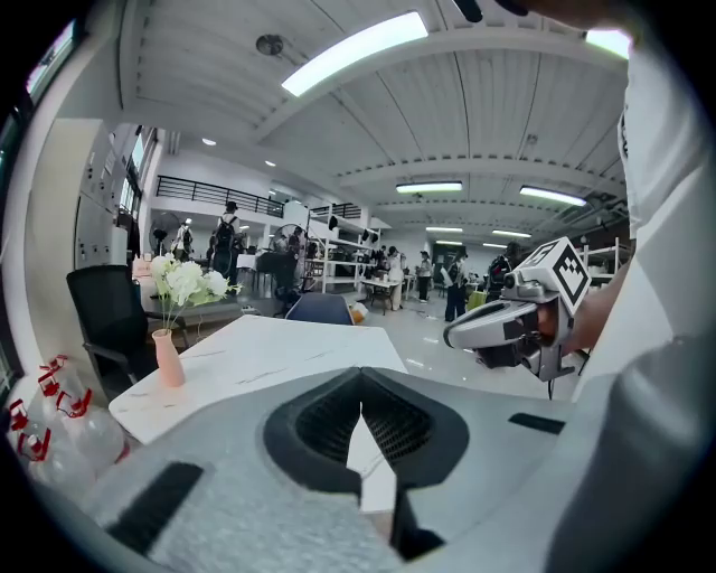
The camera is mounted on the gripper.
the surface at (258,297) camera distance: 288 centimetres.
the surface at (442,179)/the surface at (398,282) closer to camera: The surface at (442,179).
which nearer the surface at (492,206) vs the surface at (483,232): The surface at (492,206).
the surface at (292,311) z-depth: 105 centimetres.
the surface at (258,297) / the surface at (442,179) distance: 421 centimetres.
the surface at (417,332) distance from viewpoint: 272 centimetres.
